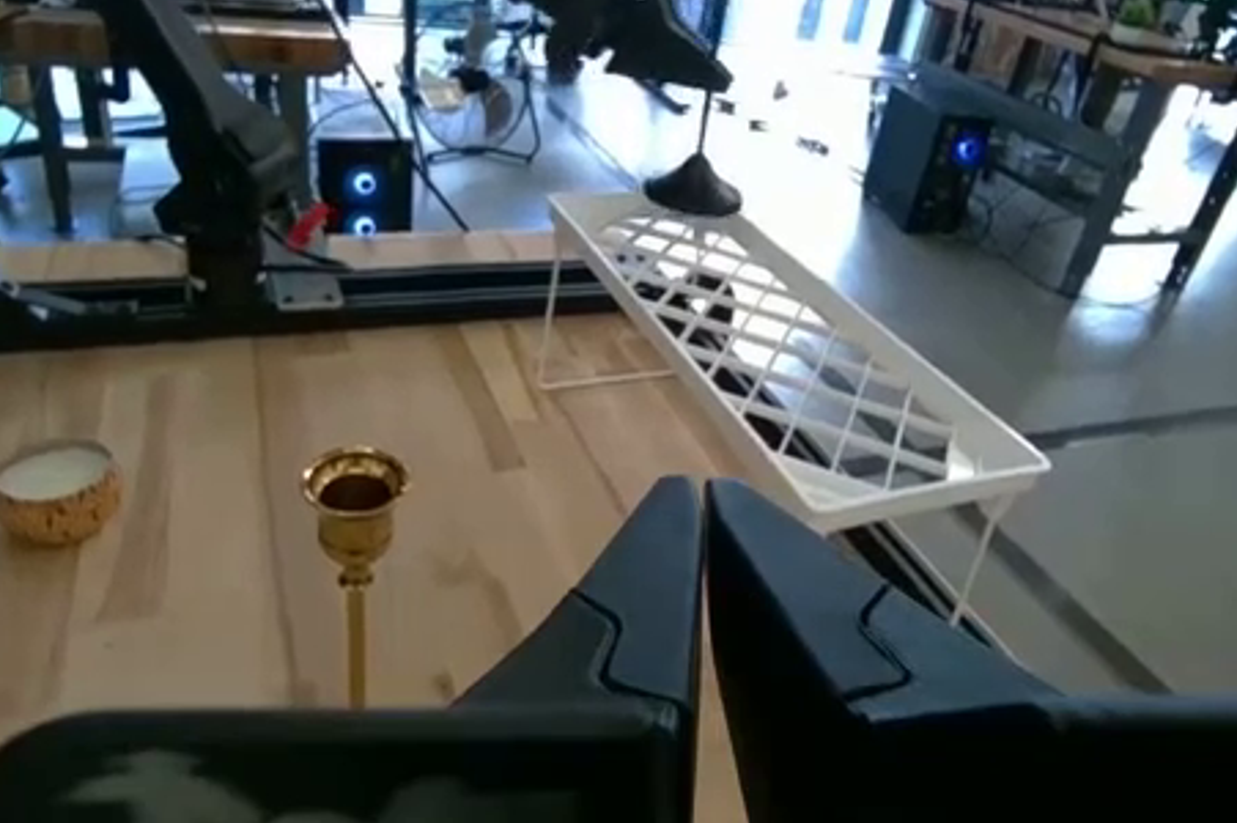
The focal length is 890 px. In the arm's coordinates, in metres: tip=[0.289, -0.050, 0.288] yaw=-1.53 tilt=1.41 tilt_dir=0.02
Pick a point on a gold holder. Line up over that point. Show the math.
Gold holder: pixel (352, 517)
Spot straight below the gripper: below the picture
Gap right in the picture ≈ -0.084 m
Gap up in the picture ≈ 0.123 m
Picture right, in the arm's axes = (cos(yaw), sin(yaw)) = (cos(-1.53), sin(-1.53)) = (0.041, -0.999)
Picture up, in the arm's axes = (-sin(yaw), cos(yaw)) = (0.999, 0.041)
Move = gap right × picture right + gap up × picture up = -0.084 × (0.041, -0.999) + 0.123 × (0.999, 0.041) = (0.119, 0.089) m
New position = tip + move = (0.289, -0.050) + (0.119, 0.089) = (0.408, 0.039) m
Length of the move = √(0.119² + 0.089²) = 0.149 m
Lined up before the move (within 0.02 m)? 0.149 ≥ 0.02, so no
